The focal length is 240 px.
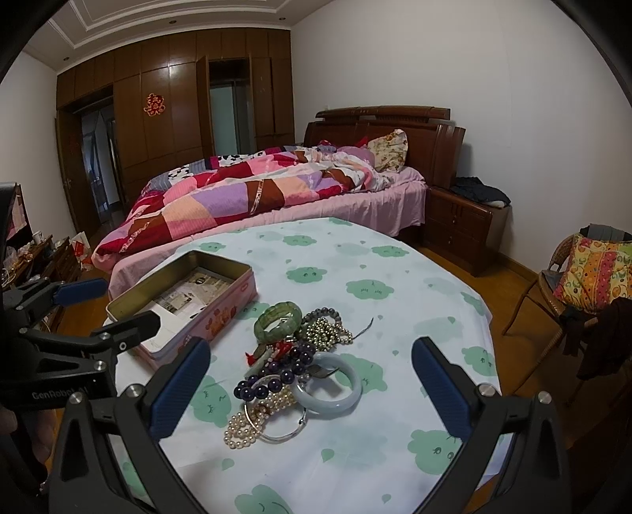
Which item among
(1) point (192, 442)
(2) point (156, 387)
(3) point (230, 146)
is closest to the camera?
(2) point (156, 387)

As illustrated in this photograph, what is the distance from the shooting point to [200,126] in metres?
2.654

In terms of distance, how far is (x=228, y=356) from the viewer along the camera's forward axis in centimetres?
26.5

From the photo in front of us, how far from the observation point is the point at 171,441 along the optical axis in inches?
6.37

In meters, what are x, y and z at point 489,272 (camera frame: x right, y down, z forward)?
(1.284, 0.016, 1.371)

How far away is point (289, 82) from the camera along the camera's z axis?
2906mm

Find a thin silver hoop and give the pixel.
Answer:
(277, 429)

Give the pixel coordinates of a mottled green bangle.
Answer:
(278, 316)

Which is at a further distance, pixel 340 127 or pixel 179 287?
pixel 340 127

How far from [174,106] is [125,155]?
0.926 metres

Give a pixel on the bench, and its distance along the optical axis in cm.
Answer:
(415, 277), 36.4 cm

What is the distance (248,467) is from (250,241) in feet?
1.414

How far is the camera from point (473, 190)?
4.211 feet

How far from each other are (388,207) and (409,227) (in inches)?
13.14

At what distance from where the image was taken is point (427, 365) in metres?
0.088

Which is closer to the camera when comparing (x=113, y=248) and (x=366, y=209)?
(x=113, y=248)

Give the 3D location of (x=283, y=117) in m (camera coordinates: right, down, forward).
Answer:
(-0.377, -2.323, 3.162)

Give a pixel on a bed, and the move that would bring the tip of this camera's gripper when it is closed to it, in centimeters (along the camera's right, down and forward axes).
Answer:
(277, 190), offset (-15.5, -42.5, 100.7)

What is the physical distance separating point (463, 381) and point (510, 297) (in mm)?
1631

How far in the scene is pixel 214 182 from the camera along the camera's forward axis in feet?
3.865

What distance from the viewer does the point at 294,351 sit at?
24.9 centimetres
